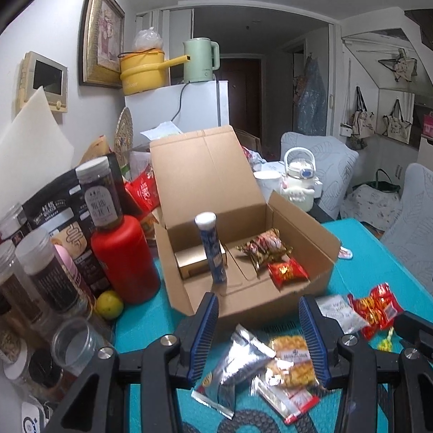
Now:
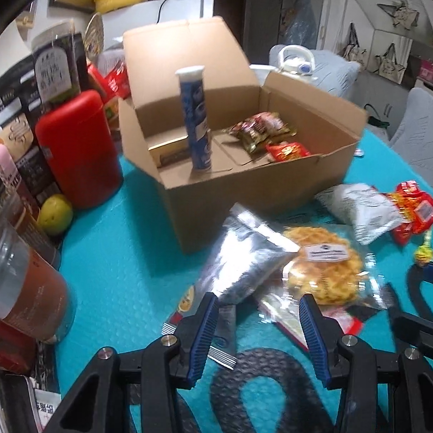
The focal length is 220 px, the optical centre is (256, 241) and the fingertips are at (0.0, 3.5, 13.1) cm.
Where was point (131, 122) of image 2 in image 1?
[165, 246]
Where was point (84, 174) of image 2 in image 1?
[132, 281]
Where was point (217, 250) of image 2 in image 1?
[226, 354]
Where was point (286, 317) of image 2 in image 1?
[267, 393]
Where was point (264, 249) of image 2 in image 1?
[254, 355]
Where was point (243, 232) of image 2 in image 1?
[242, 343]
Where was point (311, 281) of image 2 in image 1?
[282, 373]
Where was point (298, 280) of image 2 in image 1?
[274, 373]
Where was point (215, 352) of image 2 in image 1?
[221, 408]
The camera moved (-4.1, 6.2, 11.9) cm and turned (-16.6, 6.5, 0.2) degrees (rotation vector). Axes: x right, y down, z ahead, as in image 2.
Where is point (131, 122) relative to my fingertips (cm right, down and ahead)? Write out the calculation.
Match in image 1: (165, 246)
Lens distortion: too large to triangulate
Depth ≈ 19.0 cm
Right of the camera ≈ -13.9 cm
Down from the camera ≈ -13.3 cm
Offset = (right, down, depth) − fingertips = (-13.9, -13.3, 19.0) − (0.0, 3.5, 13.1) = (-13.9, -16.8, 5.9) cm
Would closing now pinch that exact spot? no
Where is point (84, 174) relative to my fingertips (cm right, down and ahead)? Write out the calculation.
Match in image 1: (132, 281)
Lens distortion: too large to triangulate
Depth ≈ 20.6 cm
Right of the camera ≈ -21.9 cm
Down from the camera ≈ -8.6 cm
Offset = (right, down, depth) − fingertips = (-21.9, -8.6, 20.6) − (0.0, 3.5, 13.1) = (-21.9, -12.1, 7.5) cm
Would closing now pinch that exact spot? no
